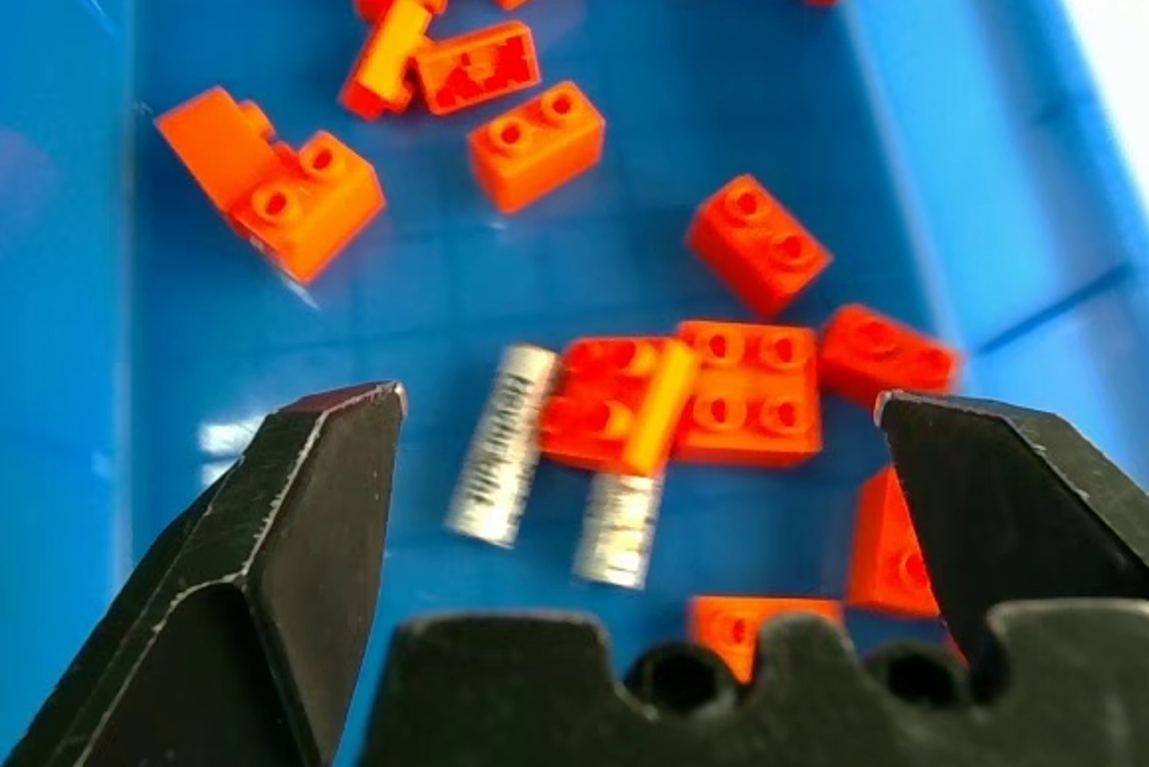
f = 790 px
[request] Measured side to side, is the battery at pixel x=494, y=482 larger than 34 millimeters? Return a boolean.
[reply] False
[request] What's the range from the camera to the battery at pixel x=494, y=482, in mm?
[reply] 171 millimeters
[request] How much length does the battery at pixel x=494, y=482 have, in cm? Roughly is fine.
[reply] 4 centimeters
